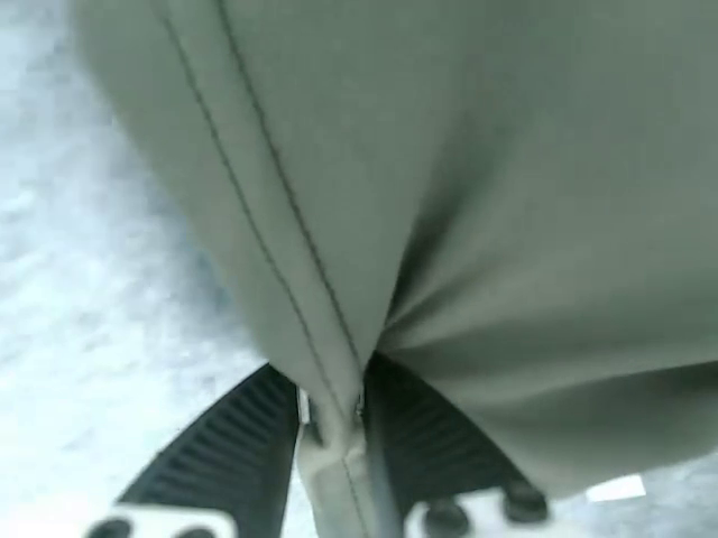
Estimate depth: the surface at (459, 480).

8.6 centimetres.

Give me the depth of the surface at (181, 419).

15.9 centimetres.

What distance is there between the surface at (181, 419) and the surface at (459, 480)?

10.2 centimetres.

